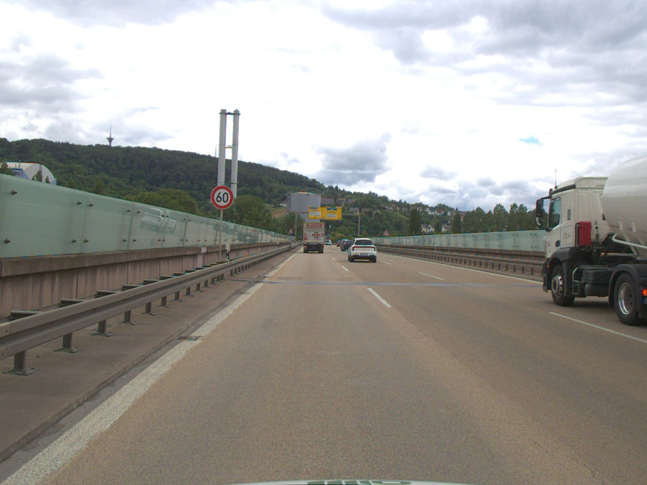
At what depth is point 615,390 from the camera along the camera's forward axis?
6.92 m

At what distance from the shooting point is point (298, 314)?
13625 millimetres

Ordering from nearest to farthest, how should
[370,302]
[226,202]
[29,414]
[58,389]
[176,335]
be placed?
[29,414] < [58,389] < [176,335] < [370,302] < [226,202]

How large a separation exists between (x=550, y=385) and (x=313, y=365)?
2796 mm

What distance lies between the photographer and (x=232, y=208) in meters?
23.6

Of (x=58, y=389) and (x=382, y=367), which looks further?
(x=382, y=367)

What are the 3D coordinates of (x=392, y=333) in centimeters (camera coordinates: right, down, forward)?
(117, 147, 1112)

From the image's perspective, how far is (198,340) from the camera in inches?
392

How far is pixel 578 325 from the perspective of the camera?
12.4 metres

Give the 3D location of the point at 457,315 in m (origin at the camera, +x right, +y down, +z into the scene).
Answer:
(2.83, 1.47, 13.80)

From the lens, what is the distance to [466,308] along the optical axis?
1523cm

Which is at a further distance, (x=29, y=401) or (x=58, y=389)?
(x=58, y=389)

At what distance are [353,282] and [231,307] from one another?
9944 millimetres

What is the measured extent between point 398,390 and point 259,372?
1728 mm

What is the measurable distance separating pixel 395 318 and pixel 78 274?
236 inches

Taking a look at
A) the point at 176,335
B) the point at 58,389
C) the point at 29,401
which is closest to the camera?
the point at 29,401

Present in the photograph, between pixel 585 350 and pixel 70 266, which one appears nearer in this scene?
pixel 585 350

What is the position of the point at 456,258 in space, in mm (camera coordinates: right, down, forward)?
(9409, 1102, 46270)

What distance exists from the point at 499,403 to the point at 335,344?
12.4 feet

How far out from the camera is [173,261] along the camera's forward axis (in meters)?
18.4

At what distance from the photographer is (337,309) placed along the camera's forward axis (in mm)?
14677

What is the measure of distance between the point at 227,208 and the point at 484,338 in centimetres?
1250

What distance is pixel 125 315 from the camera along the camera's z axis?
10731 mm
